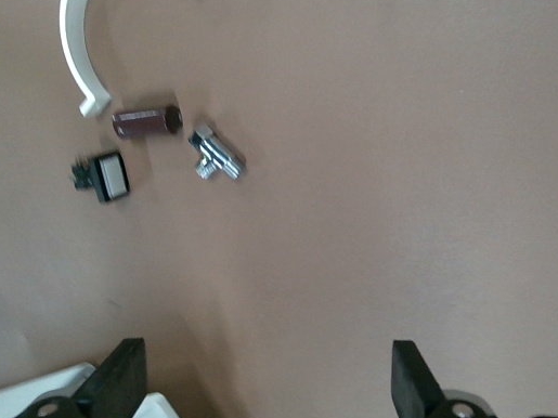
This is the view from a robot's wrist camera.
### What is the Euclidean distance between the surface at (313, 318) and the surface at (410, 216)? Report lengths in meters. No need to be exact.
0.16 meters

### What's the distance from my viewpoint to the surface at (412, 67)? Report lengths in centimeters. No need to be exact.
34 centimeters

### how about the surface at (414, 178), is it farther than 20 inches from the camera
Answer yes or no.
No

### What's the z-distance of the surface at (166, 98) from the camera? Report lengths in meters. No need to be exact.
0.42 meters

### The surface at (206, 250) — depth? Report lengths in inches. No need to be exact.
18 inches

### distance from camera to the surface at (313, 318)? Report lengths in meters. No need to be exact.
0.45 meters

